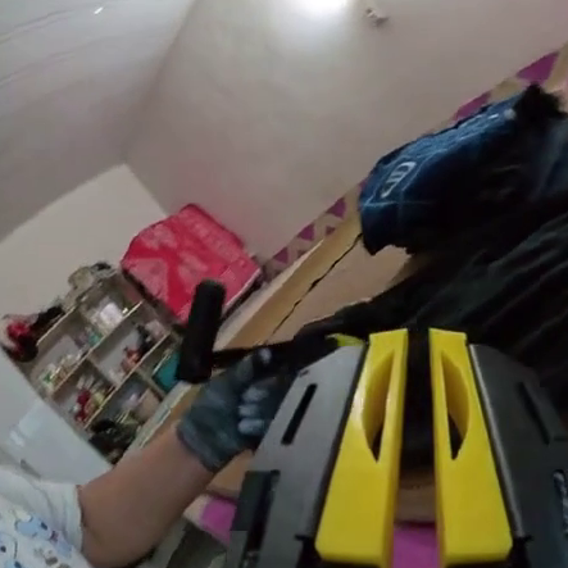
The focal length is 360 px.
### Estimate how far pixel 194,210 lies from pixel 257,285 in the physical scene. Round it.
About 99 centimetres.

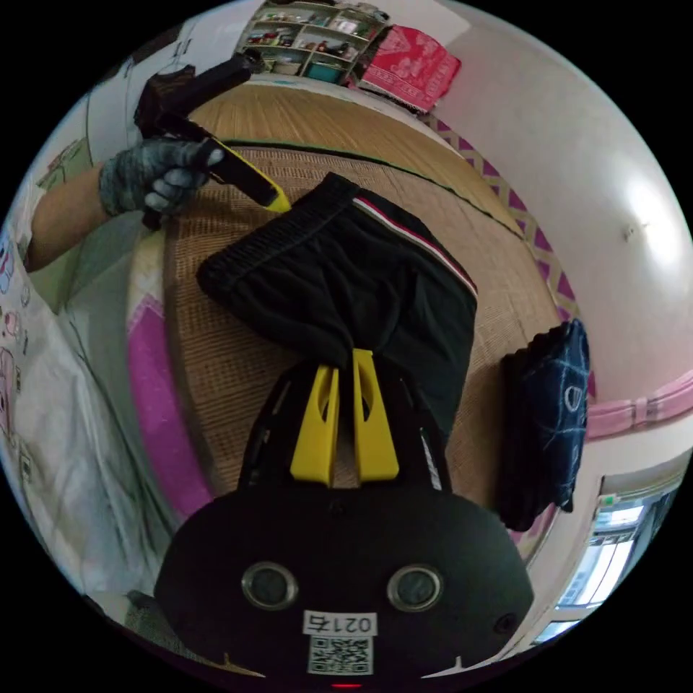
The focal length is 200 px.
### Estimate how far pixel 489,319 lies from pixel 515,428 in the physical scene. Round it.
About 26 centimetres.

